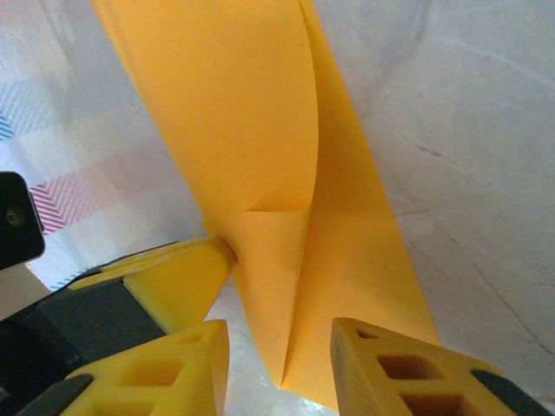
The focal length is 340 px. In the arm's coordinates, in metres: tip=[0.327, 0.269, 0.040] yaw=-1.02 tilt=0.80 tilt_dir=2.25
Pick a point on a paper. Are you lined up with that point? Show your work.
Paper: at (238, 81)
Spot straight below the gripper: (340, 285)
Error right in the image ≈ -0.041 m
Error up in the image ≈ 0.057 m
Image right, in the arm's axes = (cos(yaw), sin(yaw)) = (cos(-1.02), sin(-1.02)) = (0.523, -0.852)
Image up, in the arm's axes = (-sin(yaw), cos(yaw)) = (0.852, 0.523)
Move = error right × image right + error up × image up = -0.041 × (0.523, -0.852) + 0.057 × (0.852, 0.523) = (0.027, 0.065) m
New position = tip + move = (0.327, 0.269) + (0.027, 0.065) = (0.354, 0.334) m
Length of the move = √(0.027² + 0.065²) = 0.070 m
Lined up (within 0.02 m)? 0.070 ≥ 0.02, so no
